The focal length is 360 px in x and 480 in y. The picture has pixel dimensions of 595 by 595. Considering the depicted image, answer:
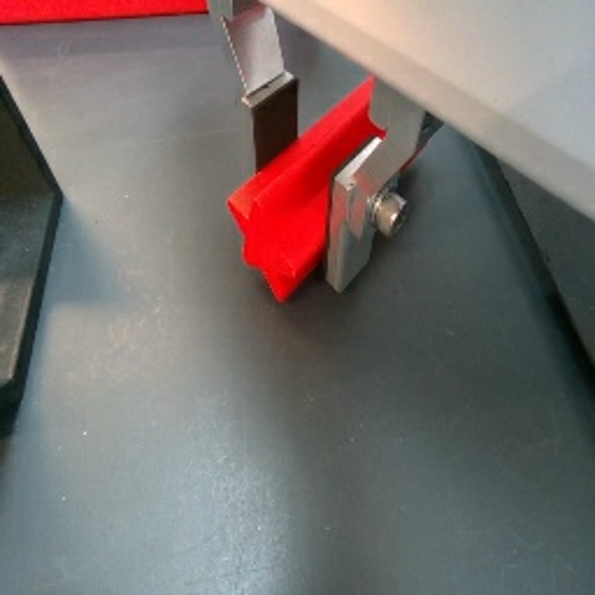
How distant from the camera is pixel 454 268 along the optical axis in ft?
0.51

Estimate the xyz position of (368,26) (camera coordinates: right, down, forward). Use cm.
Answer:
(1.5, -4.0, 7.0)

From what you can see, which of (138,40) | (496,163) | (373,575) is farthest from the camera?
(138,40)

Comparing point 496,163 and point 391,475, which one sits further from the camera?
point 496,163

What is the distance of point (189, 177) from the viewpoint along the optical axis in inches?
7.00

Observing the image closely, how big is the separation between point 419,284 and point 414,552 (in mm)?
76

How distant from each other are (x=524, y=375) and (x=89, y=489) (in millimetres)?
155

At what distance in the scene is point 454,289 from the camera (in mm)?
150

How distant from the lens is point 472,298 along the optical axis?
0.15 metres

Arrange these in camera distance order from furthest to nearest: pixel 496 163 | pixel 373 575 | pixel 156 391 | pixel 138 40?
pixel 138 40 → pixel 496 163 → pixel 156 391 → pixel 373 575

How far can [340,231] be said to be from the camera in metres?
0.12

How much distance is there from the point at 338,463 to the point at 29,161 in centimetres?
15.6

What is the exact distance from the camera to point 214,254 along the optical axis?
0.16 m

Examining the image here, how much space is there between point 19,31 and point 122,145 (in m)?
0.12

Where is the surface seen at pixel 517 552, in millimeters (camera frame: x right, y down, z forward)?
(69, 58, 110)

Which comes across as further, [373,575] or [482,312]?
[482,312]

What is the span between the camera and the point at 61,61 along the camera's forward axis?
0.22 m

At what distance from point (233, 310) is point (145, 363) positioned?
0.04 metres

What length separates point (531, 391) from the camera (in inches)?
5.16

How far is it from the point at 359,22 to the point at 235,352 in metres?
0.09

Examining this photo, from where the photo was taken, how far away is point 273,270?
138 mm

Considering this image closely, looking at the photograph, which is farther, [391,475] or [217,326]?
[217,326]

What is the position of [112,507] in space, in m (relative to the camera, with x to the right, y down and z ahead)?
(-0.057, 0.051, 0.115)
